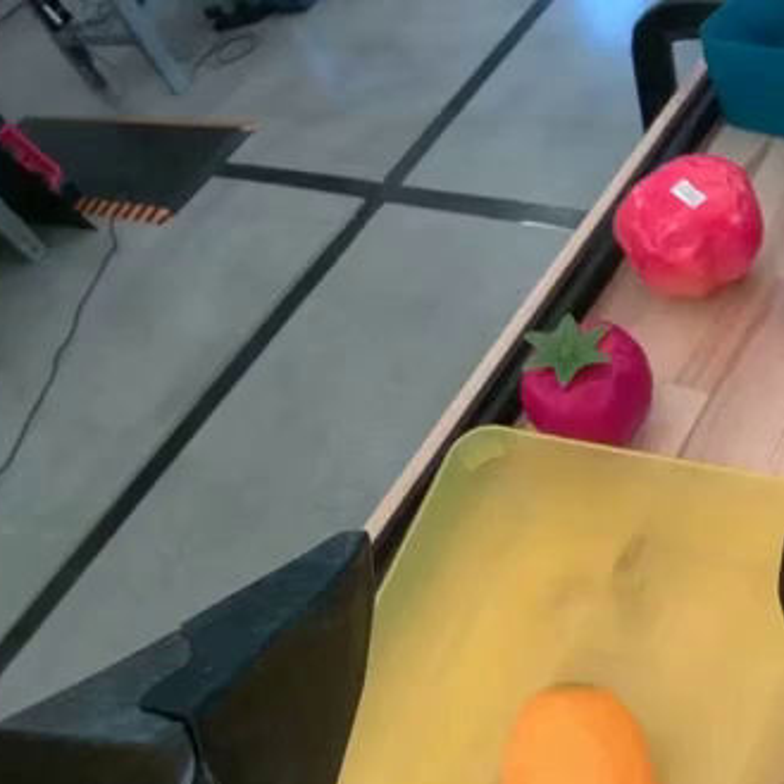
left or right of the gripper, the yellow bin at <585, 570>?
Right
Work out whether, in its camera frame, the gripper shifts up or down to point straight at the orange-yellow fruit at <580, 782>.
Down
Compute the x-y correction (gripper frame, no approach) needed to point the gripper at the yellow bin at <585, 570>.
3 centimeters right and 13 centimeters down
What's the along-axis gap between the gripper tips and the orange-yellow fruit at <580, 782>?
12 centimeters
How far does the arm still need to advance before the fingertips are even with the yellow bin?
23 centimeters
